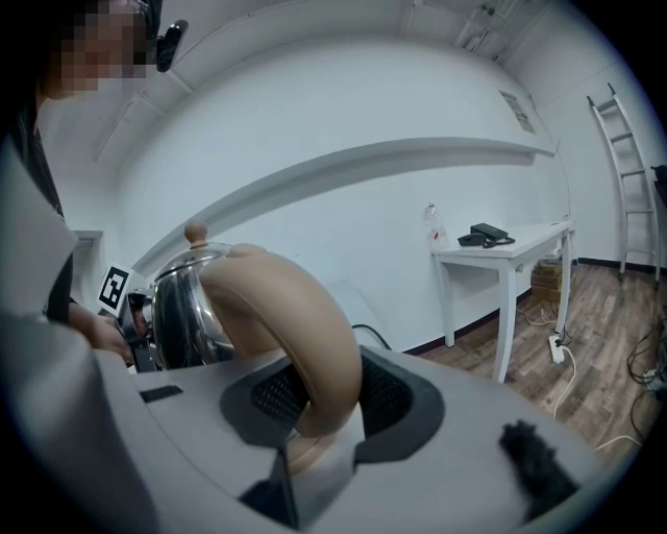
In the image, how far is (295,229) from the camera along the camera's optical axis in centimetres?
97.5

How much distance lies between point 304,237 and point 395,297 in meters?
0.715

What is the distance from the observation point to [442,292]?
96.4 cm

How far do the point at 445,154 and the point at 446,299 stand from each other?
1074 mm

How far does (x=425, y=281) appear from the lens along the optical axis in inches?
38.85

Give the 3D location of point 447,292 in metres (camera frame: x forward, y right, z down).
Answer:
(0.943, 0.779, 0.191)

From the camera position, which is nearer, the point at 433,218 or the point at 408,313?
the point at 433,218

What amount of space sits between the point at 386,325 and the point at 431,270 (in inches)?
19.50

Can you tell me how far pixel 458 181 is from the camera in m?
0.909

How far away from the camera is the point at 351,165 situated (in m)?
0.922

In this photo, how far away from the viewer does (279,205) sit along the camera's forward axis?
3.160ft

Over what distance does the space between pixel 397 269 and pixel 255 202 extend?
1.048 meters

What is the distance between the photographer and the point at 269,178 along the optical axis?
0.843 meters

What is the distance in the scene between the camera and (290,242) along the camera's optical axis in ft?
3.228

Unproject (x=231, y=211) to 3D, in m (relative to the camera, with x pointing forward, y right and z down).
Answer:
(0.973, -0.732, -0.382)

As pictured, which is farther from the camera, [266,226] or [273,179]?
[266,226]

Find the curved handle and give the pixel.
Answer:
(302, 332)
